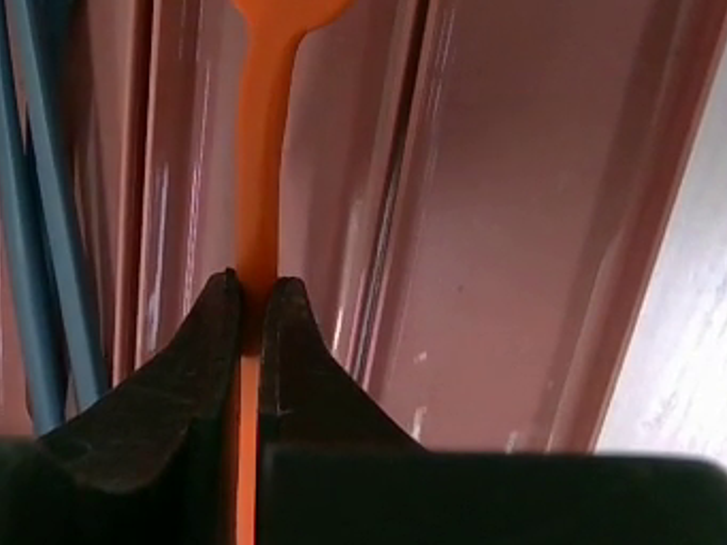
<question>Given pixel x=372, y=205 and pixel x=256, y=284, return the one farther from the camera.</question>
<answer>pixel x=372, y=205</answer>
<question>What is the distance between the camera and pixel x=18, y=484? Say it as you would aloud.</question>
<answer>thirty-three millimetres</answer>
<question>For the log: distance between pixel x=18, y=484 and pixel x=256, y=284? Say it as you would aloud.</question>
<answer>one hundred four millimetres</answer>
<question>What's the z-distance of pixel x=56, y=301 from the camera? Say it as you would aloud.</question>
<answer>one hundred eighty-eight millimetres</answer>
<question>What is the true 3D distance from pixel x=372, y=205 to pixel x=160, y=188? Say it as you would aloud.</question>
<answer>forty-six millimetres</answer>
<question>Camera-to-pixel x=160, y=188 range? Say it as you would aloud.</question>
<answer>one hundred seventy-nine millimetres</answer>
